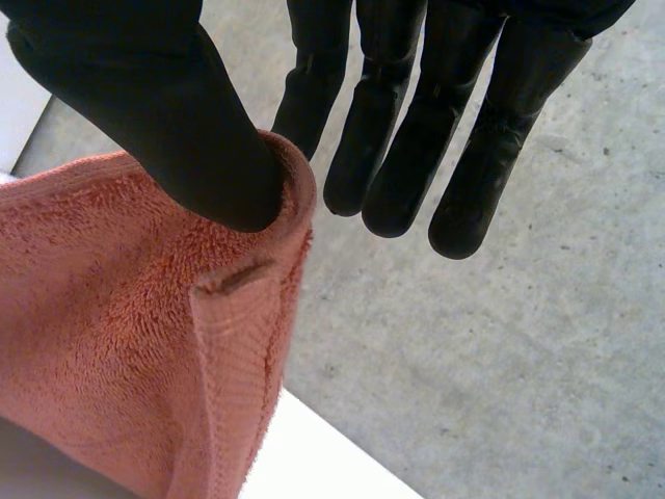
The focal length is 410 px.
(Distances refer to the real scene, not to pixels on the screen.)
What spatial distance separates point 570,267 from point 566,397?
19.2cm

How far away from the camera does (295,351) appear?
702 millimetres

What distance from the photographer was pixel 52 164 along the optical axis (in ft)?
2.773

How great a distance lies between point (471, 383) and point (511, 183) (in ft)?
1.032

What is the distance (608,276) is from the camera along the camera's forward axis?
0.591m

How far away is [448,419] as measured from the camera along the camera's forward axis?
638 mm

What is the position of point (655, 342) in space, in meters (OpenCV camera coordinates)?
(0.461, 0.136, 0.573)

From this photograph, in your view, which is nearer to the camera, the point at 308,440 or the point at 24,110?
the point at 308,440

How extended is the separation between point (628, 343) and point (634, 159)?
26.6cm

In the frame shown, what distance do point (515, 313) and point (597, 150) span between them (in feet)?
0.886

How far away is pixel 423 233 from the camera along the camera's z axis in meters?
0.658

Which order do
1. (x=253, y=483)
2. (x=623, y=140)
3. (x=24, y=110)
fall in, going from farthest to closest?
(x=24, y=110)
(x=623, y=140)
(x=253, y=483)

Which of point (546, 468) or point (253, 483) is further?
point (546, 468)

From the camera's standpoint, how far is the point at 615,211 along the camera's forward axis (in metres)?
0.591

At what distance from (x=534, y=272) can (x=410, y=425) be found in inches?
12.09

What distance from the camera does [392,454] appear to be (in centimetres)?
65.7

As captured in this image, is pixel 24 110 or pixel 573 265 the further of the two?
pixel 24 110

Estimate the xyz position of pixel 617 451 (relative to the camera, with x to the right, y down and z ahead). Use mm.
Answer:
(414, 294, 580)

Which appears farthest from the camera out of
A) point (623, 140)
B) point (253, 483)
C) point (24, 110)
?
point (24, 110)

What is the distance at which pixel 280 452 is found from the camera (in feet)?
1.747

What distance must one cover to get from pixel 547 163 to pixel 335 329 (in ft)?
1.380

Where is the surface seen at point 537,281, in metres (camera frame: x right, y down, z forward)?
(0.314, 0.053, 0.613)

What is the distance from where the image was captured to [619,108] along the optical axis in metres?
0.595
